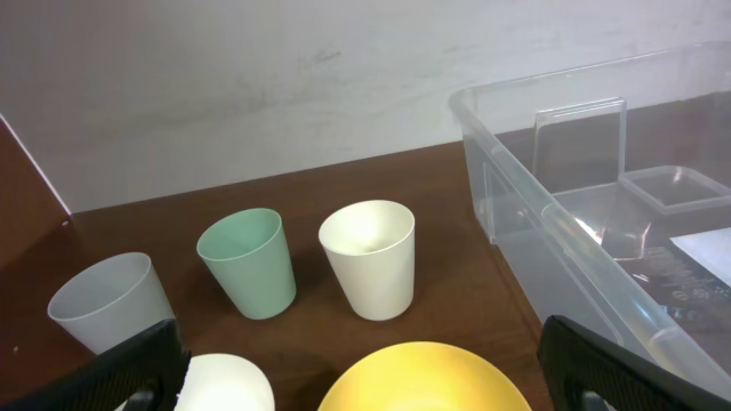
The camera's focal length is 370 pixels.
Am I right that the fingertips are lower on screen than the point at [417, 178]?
yes

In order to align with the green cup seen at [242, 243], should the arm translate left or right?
left

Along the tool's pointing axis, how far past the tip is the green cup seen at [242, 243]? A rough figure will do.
24 cm

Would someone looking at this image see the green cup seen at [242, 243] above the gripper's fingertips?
yes

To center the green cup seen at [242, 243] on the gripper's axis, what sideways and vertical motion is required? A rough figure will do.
left: 12 cm, then down: 12 cm

